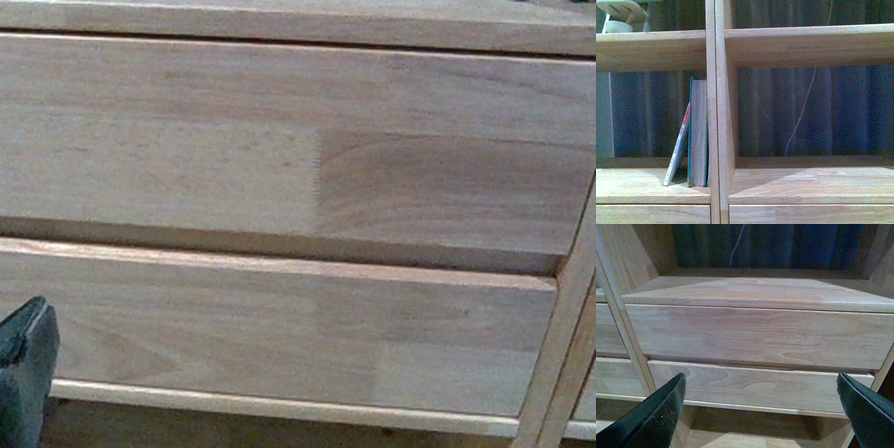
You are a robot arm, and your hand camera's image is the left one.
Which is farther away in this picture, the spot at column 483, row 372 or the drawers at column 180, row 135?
spot at column 483, row 372
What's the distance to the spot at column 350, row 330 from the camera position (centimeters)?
49.8
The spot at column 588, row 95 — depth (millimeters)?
385
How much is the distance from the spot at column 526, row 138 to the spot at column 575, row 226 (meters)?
0.075
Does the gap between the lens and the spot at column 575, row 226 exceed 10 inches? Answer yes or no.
Yes
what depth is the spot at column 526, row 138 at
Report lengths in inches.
15.8
